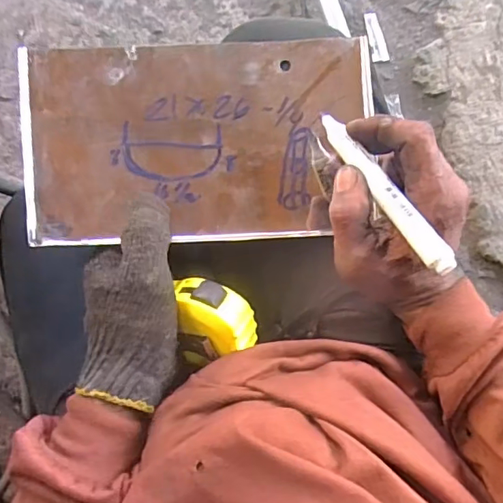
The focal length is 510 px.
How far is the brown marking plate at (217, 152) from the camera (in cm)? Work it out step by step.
Endpoints: (20, 126), (372, 114)
Real size ≈ 24.4 cm
Size in the image = √((372 − 20)² + (126 − 114)²) = 352 px
Depth = focal length × real size / size in the image = 510 × 24.4 / 352 = 35.4 cm
